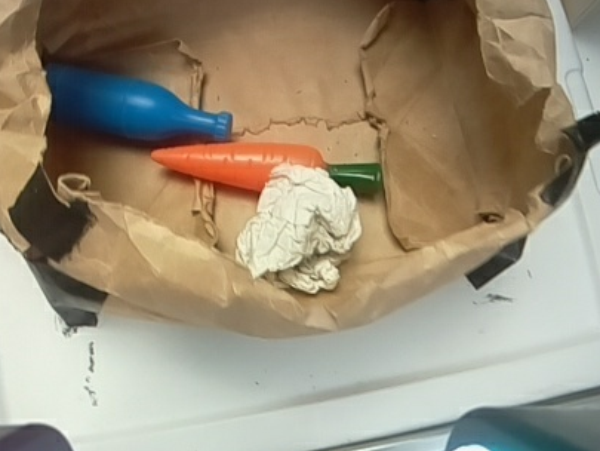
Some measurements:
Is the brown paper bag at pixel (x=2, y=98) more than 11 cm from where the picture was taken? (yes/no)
yes
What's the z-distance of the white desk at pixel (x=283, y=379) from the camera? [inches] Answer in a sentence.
In camera coordinates, the white desk at pixel (x=283, y=379) has a depth of 10.7 in.
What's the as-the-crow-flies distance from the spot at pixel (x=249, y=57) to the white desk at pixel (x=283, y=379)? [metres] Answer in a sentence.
The real-world distance between the spot at pixel (x=249, y=57) and the white desk at pixel (x=283, y=379) is approximately 0.196 m.
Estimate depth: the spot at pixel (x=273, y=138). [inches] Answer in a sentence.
The z-distance from the camera to the spot at pixel (x=273, y=138) is 11.9 in.
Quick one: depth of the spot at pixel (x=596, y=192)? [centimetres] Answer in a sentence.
The camera sees the spot at pixel (x=596, y=192) at a depth of 30.9 cm.
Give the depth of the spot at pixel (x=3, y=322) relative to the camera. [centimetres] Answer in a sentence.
The spot at pixel (x=3, y=322) is at a depth of 26.6 cm.
